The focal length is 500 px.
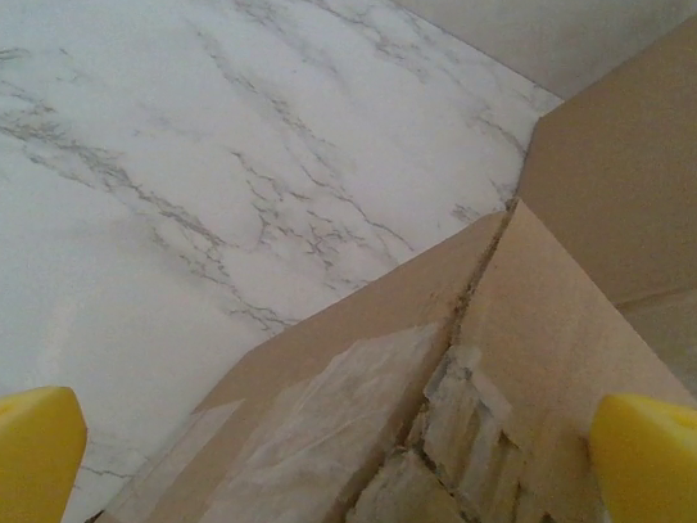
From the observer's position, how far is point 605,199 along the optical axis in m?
0.30

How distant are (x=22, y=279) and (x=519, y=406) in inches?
7.74

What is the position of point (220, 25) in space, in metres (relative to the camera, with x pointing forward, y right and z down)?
(0.293, -0.076, -0.140)

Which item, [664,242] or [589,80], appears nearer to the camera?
[664,242]

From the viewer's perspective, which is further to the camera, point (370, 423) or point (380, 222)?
point (380, 222)

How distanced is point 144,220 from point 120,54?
0.09 metres

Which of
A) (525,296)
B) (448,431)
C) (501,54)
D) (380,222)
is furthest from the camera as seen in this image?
(501,54)

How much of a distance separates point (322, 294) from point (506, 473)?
19.3 cm

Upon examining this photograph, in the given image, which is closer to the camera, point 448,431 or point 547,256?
point 448,431

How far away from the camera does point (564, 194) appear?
33.0 centimetres

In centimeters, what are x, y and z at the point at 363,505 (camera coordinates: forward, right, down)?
(6.9, 0.2, 3.4)

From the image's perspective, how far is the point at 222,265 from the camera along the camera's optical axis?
0.24m

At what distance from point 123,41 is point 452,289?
241 mm

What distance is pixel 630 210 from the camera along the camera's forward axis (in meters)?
0.28

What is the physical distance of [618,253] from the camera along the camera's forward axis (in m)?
0.27

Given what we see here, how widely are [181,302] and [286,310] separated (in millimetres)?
53

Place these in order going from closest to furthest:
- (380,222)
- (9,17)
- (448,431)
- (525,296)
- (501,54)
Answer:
(448,431), (525,296), (9,17), (380,222), (501,54)

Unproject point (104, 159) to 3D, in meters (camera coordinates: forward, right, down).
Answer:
(0.232, -0.115, -0.048)

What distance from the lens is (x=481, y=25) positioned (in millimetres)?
405

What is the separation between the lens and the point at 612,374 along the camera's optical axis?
0.11 m

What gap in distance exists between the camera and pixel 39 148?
218mm

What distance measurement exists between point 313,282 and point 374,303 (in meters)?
0.13

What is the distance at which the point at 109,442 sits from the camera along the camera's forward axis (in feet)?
0.64
